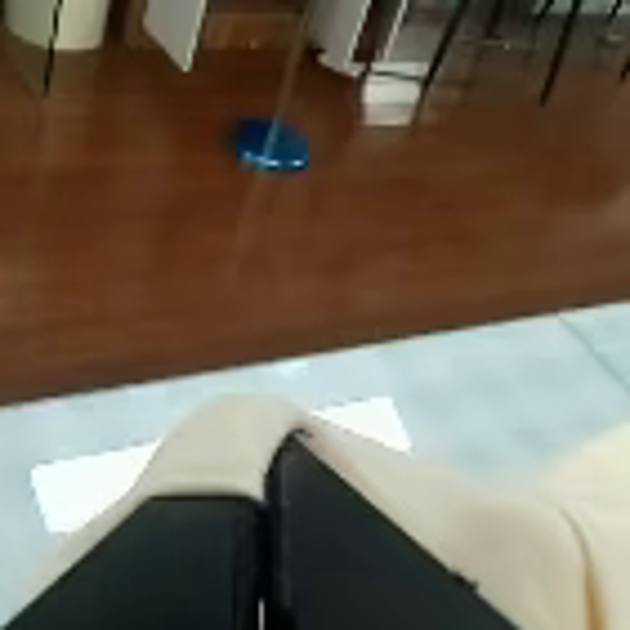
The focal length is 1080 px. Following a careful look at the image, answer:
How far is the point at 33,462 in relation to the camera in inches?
32.70

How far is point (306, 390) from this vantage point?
0.99 m

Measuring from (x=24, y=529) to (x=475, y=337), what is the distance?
0.53m

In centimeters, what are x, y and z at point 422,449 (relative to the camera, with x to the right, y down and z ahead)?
(9.6, 12.1, 97.4)

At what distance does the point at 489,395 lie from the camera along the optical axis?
106.3cm

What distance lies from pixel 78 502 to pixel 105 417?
0.312 ft

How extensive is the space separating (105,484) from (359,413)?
0.847ft

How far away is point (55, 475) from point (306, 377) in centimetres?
26.8

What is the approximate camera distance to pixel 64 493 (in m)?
0.82

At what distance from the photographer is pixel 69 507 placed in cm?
80.8

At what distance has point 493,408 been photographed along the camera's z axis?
1.05 metres

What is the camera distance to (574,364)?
1.15 metres

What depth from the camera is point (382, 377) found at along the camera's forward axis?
3.391ft

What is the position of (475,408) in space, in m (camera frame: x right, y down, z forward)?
(0.154, 0.090, 1.041)

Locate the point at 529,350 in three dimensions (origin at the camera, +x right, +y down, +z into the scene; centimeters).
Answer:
(22.5, 3.8, 114.0)

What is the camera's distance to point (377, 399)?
100.8 cm
